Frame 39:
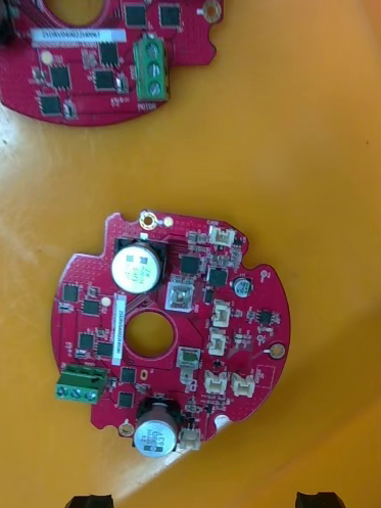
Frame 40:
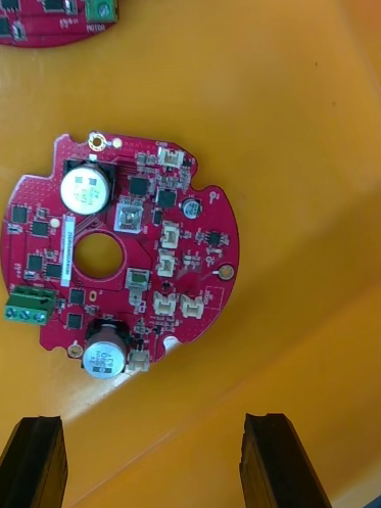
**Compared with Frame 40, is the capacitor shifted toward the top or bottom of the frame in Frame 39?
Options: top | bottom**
bottom

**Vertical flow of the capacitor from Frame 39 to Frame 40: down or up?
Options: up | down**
up

